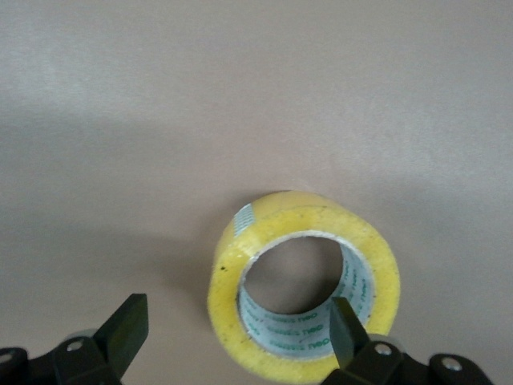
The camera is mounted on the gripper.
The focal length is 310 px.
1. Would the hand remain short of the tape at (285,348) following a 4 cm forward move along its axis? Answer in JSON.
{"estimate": false}
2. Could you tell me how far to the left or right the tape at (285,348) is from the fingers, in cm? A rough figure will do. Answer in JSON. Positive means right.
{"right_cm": 3}
